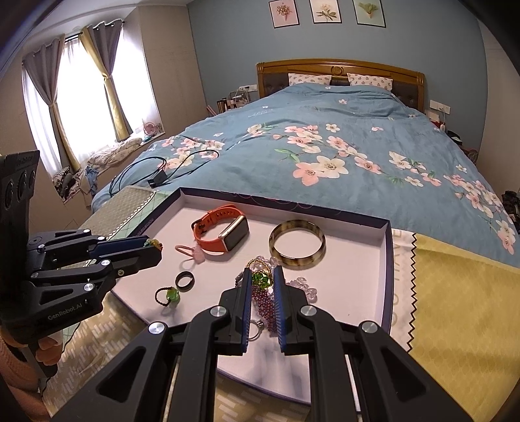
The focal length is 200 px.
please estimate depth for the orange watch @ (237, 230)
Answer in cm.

The orange watch @ (237, 230) sits about 22.3 cm away.

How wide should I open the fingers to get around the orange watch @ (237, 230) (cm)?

About 6.2 cm.

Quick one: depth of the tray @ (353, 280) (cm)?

About 17.6 cm from the camera.

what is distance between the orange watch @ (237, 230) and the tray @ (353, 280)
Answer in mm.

I'd say 135 mm.

